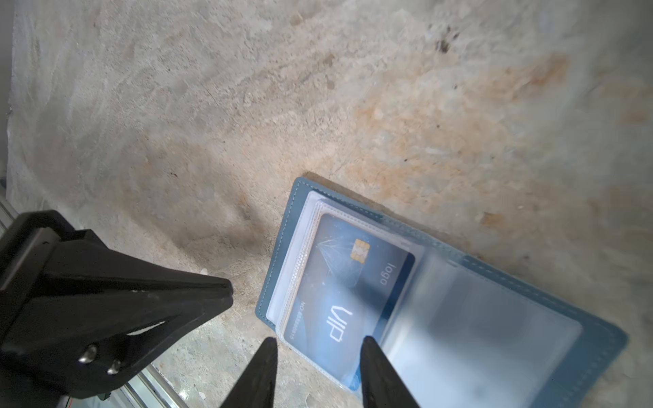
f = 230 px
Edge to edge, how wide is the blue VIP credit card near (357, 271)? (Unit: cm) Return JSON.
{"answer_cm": 5.5}
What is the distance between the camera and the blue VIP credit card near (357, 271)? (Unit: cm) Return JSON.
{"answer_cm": 12.8}
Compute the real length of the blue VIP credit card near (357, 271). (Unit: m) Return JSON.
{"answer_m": 0.084}
